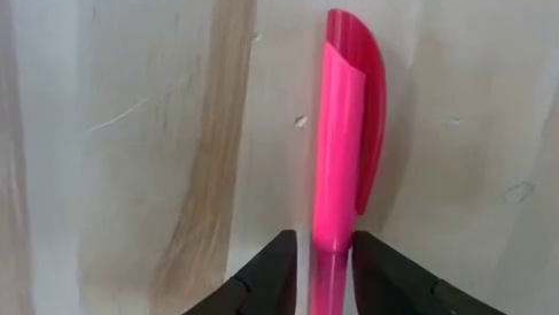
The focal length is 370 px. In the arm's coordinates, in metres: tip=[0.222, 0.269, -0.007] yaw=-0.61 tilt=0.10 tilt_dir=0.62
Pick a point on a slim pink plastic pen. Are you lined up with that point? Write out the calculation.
Slim pink plastic pen: at (342, 160)
Spot straight below the gripper: (330, 249)
Error right in the picture ≈ 0.002 m
Error up in the picture ≈ 0.027 m
Picture right, in the arm's axes = (cos(yaw), sin(yaw)) = (cos(-0.61), sin(-0.61)) = (0.820, -0.573)
Picture up, in the arm's axes = (-sin(yaw), cos(yaw)) = (0.573, 0.820)
Move = error right × picture right + error up × picture up = 0.002 × (0.820, -0.573) + 0.027 × (0.573, 0.820) = (0.017, 0.021) m
New position = tip + move = (0.222, 0.269) + (0.017, 0.021) = (0.239, 0.290) m
Length of the move = √(0.017² + 0.021²) = 0.027 m
Lined up (within 0.02 m)? 0.027 ≥ 0.02, so no
